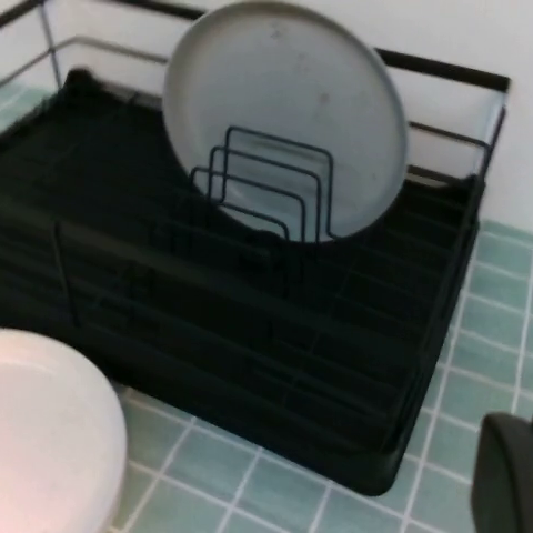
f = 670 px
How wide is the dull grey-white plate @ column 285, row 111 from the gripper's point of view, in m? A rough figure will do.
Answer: 0.20 m.
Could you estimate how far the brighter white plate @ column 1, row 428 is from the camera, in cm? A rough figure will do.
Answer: 38 cm.
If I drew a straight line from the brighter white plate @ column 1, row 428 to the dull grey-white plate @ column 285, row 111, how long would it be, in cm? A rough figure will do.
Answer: 30 cm.
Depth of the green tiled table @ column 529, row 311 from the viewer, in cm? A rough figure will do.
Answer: 49 cm.
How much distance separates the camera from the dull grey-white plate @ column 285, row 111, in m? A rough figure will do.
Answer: 0.52 m.
